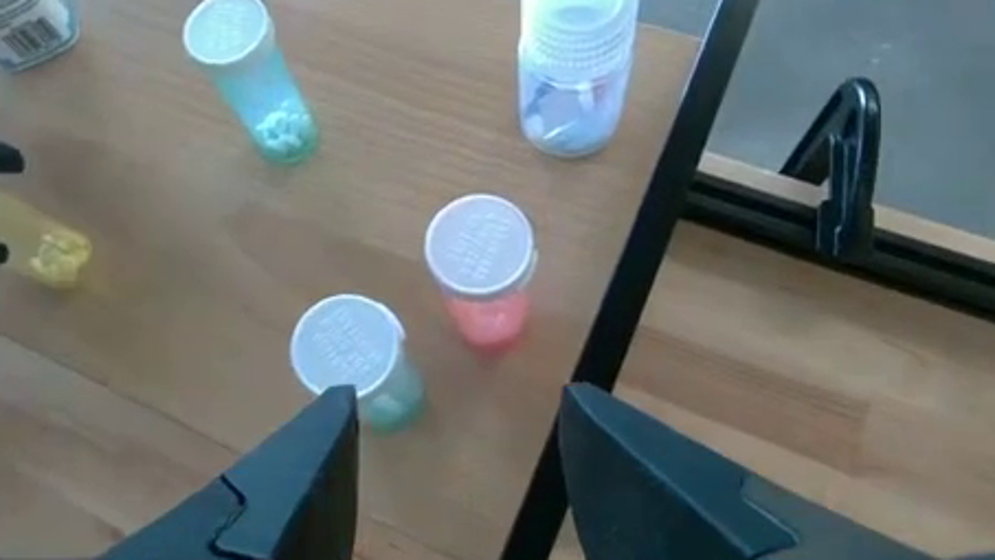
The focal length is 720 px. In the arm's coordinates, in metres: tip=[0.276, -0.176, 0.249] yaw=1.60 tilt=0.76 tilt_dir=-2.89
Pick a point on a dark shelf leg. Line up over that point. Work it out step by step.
Dark shelf leg: at (609, 312)
Where the gripper would land: (512, 493)
Offset right in the picture ≈ 0.030 m
Offset up in the picture ≈ 0.044 m
Picture right, in the arm's axes = (cos(yaw), sin(yaw)) = (cos(1.60), sin(1.60)) = (-0.029, 1.000)
Picture up, in the arm's axes = (-sin(yaw), cos(yaw)) = (-1.000, -0.029)
Move = offset right · picture right + offset up · picture up = 0.030 · (-0.029, 1.000) + 0.044 · (-1.000, -0.029) = (-0.045, 0.029) m
Target = tip + move = (0.276, -0.176) + (-0.045, 0.029) = (0.231, -0.147) m
Length of the move = √((-0.045)² + 0.029²) = 0.054 m
Lined up already (within 0.02 m)? 0.054 ≥ 0.02, so no
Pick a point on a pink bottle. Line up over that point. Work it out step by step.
Pink bottle: at (482, 271)
Where the gripper would land: (512, 493)
Offset right in the picture ≈ -0.002 m
Offset up in the picture ≈ 0.046 m
Picture right, in the arm's axes = (cos(yaw), sin(yaw)) = (cos(1.60), sin(1.60)) = (-0.029, 1.000)
Picture up, in the arm's axes = (-sin(yaw), cos(yaw)) = (-1.000, -0.029)
Move = offset right · picture right + offset up · picture up = -0.002 · (-0.029, 1.000) + 0.046 · (-1.000, -0.029) = (-0.046, -0.003) m
Target = tip + move = (0.276, -0.176) + (-0.046, -0.003) = (0.230, -0.179) m
Length of the move = √((-0.046)² + (-0.003)²) = 0.046 m
Lined up already (within 0.02 m)? 0.046 ≥ 0.02, so no
